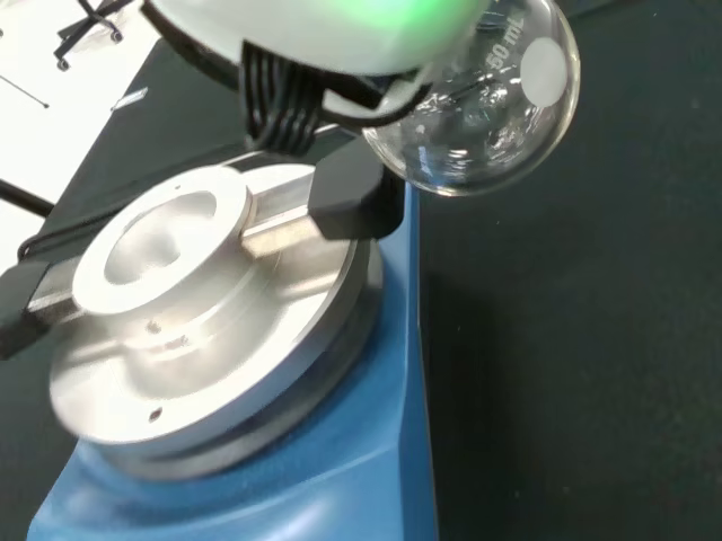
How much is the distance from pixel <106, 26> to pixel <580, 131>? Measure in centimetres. 416.7 cm
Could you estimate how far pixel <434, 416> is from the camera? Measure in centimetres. 30.3 cm
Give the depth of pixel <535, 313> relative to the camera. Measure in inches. 12.6 in
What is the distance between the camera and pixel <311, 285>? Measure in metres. 0.248 m
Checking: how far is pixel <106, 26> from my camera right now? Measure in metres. 4.001 m
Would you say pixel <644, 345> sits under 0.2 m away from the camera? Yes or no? No
